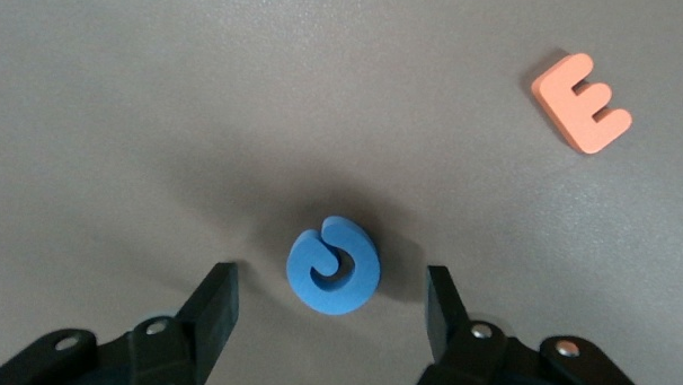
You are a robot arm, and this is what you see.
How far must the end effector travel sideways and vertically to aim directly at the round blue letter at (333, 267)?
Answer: 0.2 centimeters right and 1.6 centimeters up
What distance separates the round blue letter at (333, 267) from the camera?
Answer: around 15.1 centimeters
